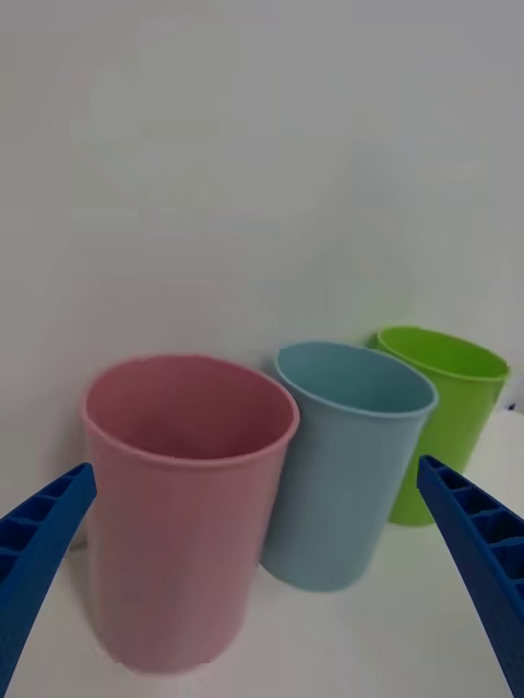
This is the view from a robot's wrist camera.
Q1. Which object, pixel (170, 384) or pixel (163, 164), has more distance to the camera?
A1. pixel (170, 384)

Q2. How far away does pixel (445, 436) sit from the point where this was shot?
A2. ~49.6 centimetres

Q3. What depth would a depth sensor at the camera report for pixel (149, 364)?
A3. ~38.8 centimetres

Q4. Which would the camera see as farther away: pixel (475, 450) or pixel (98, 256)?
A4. pixel (475, 450)

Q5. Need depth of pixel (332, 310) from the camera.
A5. ~51.9 centimetres

